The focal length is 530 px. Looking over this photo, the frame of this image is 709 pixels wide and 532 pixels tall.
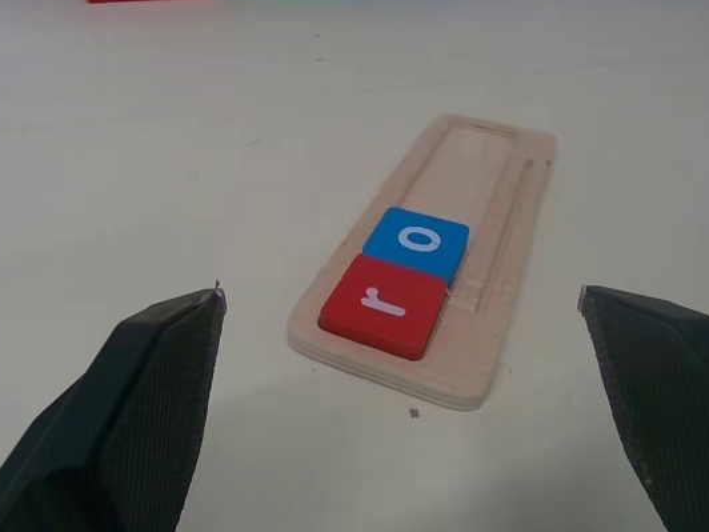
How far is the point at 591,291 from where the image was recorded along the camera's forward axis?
0.100 meters

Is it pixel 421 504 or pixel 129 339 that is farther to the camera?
pixel 421 504

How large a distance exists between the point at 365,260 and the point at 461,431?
63 millimetres

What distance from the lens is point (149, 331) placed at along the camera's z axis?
0.247 feet

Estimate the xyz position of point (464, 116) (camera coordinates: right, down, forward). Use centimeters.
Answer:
(5.8, -7.9, 27.8)

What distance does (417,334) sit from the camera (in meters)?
0.153

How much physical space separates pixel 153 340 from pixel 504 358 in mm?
114

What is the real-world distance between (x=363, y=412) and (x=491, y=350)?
4.2cm

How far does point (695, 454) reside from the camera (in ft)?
0.230

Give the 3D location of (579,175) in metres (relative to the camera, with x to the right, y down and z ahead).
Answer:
(0.105, -0.042, 0.245)

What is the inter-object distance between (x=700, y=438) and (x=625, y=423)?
0.062 ft

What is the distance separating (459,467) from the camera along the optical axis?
131 millimetres

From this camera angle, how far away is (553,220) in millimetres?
217

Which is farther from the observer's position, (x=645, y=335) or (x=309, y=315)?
(x=309, y=315)

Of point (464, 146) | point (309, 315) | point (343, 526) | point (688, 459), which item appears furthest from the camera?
point (464, 146)

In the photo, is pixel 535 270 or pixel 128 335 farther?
pixel 535 270

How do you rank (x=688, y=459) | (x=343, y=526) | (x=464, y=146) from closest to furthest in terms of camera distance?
(x=688, y=459), (x=343, y=526), (x=464, y=146)

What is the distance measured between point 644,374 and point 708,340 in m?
0.012

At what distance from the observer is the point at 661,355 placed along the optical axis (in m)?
0.078

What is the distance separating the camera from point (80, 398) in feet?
0.213

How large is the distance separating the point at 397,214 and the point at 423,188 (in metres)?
0.033

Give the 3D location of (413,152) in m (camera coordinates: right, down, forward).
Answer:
(0.028, -0.053, 0.247)

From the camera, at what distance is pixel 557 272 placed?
19.1 cm
